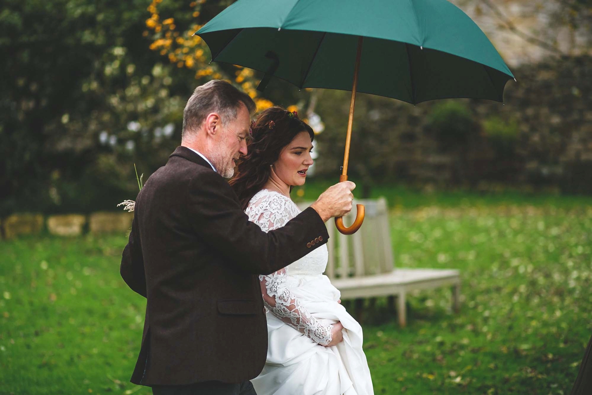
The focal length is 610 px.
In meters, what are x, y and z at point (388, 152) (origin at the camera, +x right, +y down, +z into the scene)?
(2.51, -1.22, 16.58)

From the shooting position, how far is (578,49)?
14.2m

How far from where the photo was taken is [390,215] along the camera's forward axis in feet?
42.1

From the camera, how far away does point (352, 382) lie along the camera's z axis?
9.03ft

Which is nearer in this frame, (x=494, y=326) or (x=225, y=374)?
(x=225, y=374)

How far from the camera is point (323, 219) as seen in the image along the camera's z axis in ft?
7.63

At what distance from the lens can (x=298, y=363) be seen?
2664mm

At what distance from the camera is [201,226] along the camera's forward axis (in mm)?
2104

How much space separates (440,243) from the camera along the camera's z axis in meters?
10.1

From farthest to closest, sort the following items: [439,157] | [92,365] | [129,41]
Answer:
1. [439,157]
2. [129,41]
3. [92,365]

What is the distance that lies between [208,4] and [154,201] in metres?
3.23

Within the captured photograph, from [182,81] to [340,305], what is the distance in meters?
6.38

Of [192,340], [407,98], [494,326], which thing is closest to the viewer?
[192,340]

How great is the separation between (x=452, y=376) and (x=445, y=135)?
39.2 ft

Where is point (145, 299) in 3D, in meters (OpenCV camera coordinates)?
(-1.70, 1.15, 6.90)

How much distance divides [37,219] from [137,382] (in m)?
8.89

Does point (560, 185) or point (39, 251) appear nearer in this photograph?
point (39, 251)

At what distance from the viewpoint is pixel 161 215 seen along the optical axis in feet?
7.00

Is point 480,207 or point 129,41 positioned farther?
point 480,207

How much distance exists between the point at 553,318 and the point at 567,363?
1.33m

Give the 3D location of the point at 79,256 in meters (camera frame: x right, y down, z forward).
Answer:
(-3.07, 0.84, 8.66)

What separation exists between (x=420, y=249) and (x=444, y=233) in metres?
1.21

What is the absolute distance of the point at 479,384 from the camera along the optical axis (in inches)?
180
